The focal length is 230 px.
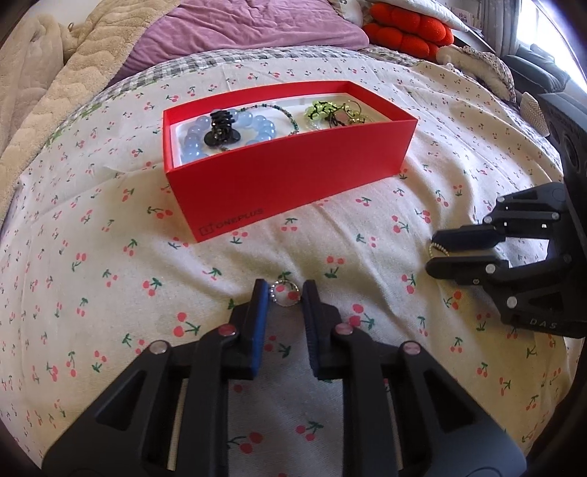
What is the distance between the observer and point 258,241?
13.6 cm

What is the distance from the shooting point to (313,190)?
14.7 centimetres

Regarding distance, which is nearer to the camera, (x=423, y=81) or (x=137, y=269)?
(x=137, y=269)

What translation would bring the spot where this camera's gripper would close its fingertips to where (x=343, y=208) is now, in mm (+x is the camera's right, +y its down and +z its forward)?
(41, -50, 20)

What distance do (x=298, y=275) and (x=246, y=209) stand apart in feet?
0.161

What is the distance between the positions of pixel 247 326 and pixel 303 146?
93mm

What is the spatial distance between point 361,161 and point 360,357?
0.413ft

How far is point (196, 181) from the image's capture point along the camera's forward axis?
4.07 inches

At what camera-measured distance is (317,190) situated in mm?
148

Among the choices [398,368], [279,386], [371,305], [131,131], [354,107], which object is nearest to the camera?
[398,368]

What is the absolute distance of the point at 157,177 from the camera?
166 mm

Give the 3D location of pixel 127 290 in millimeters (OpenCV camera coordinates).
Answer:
(-91, 35, 105)

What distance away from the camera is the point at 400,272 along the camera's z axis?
12.3 centimetres

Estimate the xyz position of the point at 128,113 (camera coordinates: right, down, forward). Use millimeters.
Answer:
(-218, -165, 228)

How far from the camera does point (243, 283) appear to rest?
4.71 inches

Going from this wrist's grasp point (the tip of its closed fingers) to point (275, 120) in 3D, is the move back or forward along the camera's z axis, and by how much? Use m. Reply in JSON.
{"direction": "forward", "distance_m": 0.023}

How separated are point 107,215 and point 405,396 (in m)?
0.206

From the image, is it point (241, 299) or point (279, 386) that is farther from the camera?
point (241, 299)

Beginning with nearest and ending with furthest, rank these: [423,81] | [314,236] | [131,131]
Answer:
[314,236]
[131,131]
[423,81]

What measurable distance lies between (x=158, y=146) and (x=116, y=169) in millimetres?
50

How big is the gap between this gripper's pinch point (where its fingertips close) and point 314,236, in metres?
0.037

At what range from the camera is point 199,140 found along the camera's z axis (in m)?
0.136

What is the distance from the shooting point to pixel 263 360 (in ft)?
0.312

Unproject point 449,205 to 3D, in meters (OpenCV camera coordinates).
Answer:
(0.139, -0.022, 0.152)

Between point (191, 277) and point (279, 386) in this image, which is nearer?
point (279, 386)

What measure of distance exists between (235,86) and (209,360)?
1.089ft

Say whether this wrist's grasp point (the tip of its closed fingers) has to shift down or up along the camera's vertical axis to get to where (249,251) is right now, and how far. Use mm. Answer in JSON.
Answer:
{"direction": "up", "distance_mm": 23}
